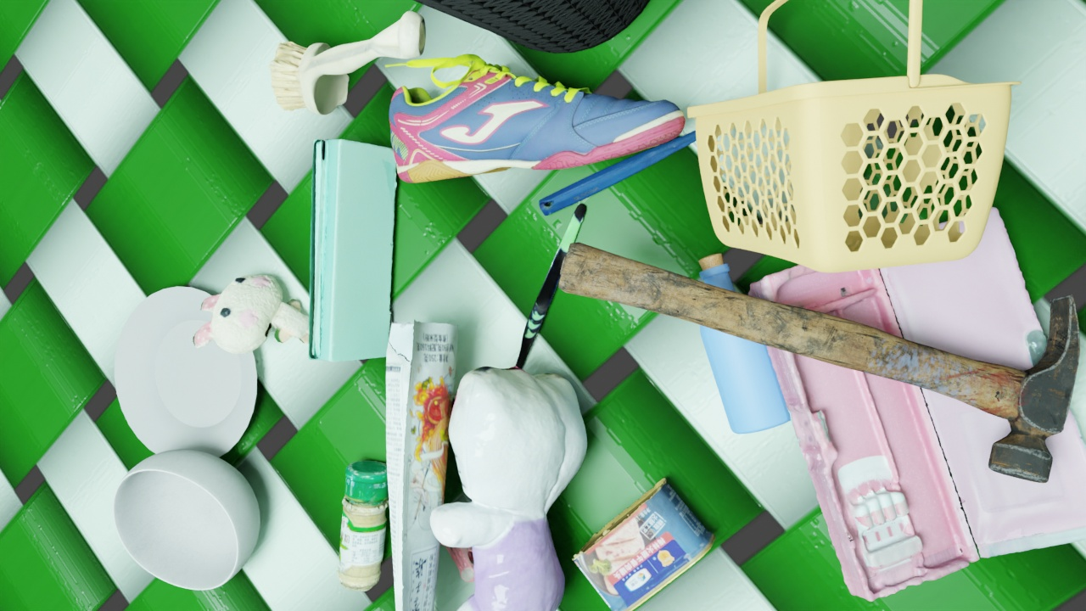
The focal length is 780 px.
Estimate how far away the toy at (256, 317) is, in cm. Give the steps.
Opposite edges: (193, 339), (308, 318)
Physical size ≈ 10.6 cm
Apparent size = √((308 - 193)² + (339 - 318)²) = 117 px
Distance = focal length × physical size / apparent size = 780 × 10.6 / 117 = 70.7 cm
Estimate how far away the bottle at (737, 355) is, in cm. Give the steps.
Opposite edges: (705, 257), (763, 431)
Physical size ≈ 13.5 cm
Apparent size = √((763 - 705)² + (431 - 257)²) = 183 px
Distance = focal length × physical size / apparent size = 780 × 13.5 / 183 = 57.5 cm
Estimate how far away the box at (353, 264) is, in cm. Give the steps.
Opposite edges: (354, 140), (350, 361)
Physical size ≈ 19.2 cm
Apparent size = √((354 - 350)² + (361 - 140)²) = 221 px
Distance = focal length × physical size / apparent size = 780 × 19.2 / 221 = 67.8 cm
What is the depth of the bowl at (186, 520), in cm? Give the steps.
Opposite edges: (114, 520), (261, 520)
Physical size ≈ 13.8 cm
Apparent size = 261 - 114 = 147 px
Distance = focal length × physical size / apparent size = 780 × 13.8 / 147 = 73.2 cm
